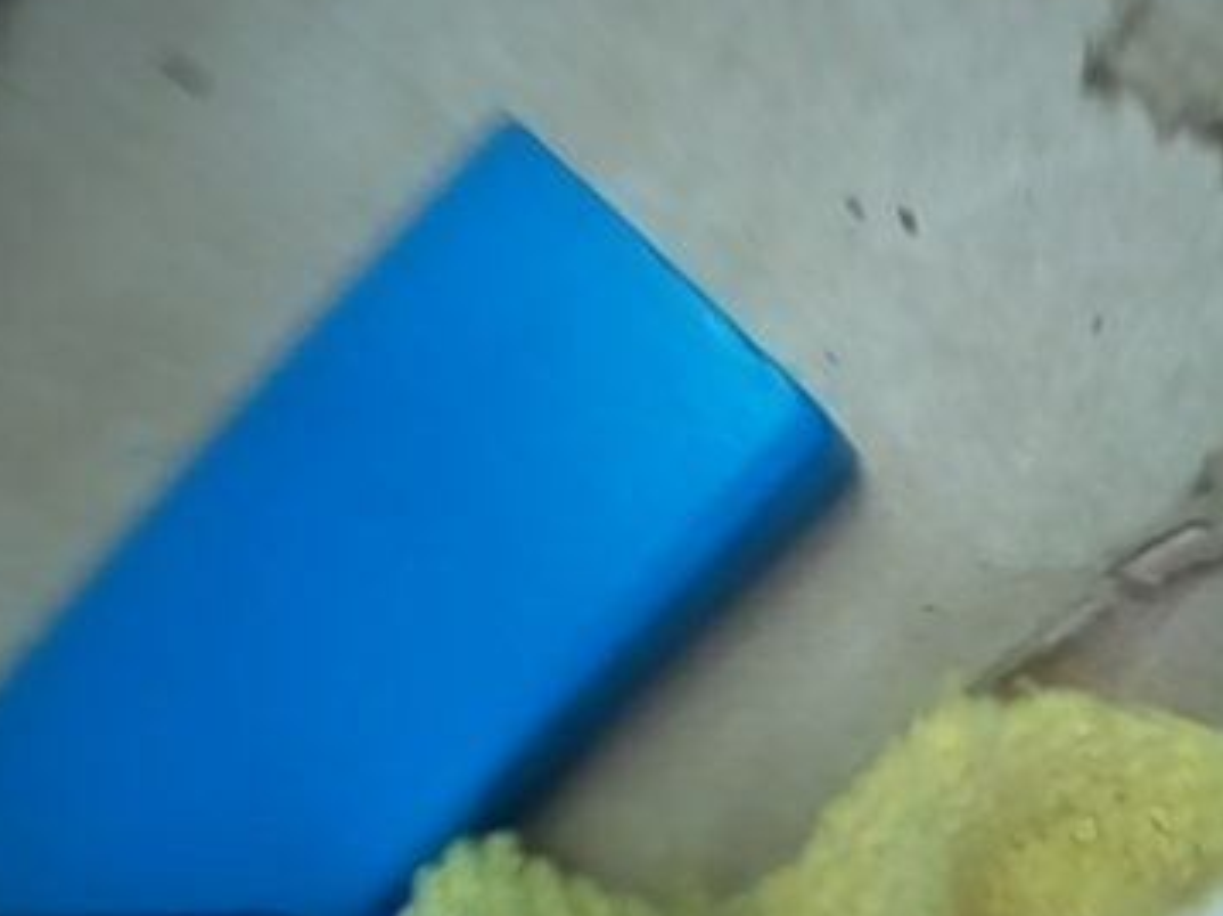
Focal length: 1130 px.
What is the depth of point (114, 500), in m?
0.087
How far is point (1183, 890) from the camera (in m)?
0.068
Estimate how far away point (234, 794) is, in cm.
6.9
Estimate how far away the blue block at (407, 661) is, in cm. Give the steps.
Actual size ≈ 3.0 cm
Edges: (196, 461), (538, 786)
Apparent size = sqrt((538 - 196)^2 + (786 - 461)^2) = 472 px
Depth = focal length * actual size / apparent size = 1130 * 3.0 / 472 = 7.2 cm
